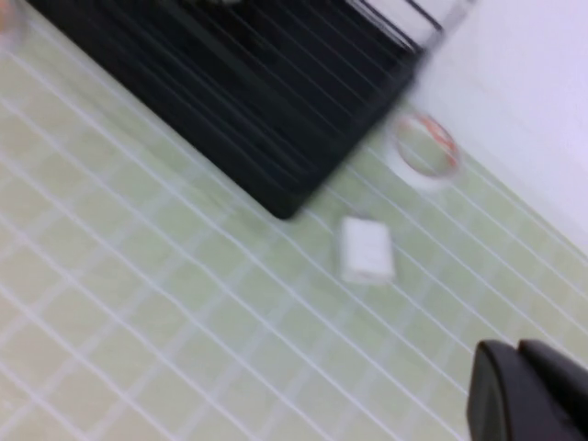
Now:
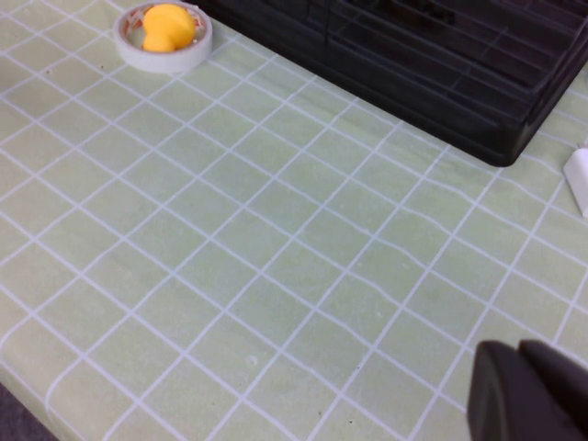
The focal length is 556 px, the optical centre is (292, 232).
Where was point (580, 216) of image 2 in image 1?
[337, 277]
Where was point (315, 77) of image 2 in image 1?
[127, 94]
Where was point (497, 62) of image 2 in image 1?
[306, 110]
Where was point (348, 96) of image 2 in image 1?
[159, 123]
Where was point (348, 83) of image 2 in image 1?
[159, 109]
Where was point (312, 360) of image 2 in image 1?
[60, 409]
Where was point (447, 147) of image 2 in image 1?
[240, 192]
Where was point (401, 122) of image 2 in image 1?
[203, 160]
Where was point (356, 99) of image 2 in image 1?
[166, 127]
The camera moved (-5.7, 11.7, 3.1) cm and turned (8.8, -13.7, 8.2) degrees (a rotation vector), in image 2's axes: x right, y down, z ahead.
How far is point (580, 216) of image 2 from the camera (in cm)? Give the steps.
In image 1: (337, 277)
Lens distortion: small
Corrected for the turn = (337, 277) rotated by (-8.8, 13.7, -8.2) degrees = (492, 352)
Parallax in y = 352 - 216 = 136 px
Pixels from centre = 352 - 232 = 120 px
Depth = (focal length · move down - pixels from centre · move ahead) / parallax = (556 · 11.7 - 120 · 3.1) / 136 = (6505.2 - 372) / 136 = 6133.2 / 136 = 45.1 cm
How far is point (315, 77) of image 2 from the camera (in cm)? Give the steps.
In image 1: (127, 94)
Lens distortion: small
Corrected for the turn = (127, 94) rotated by (-8.8, 13.7, -8.2) degrees = (256, 200)
Parallax in y = 200 - 77 = 123 px
Pixels from centre = 200 - 232 = -32 px
Depth = (focal length · move down - pixels from centre · move ahead) / parallax = (556 · 11.7 - (-32) · 3.1) / 123 = (6505.2 - (-99.2)) / 123 = 6604.4 / 123 = 53.7 cm
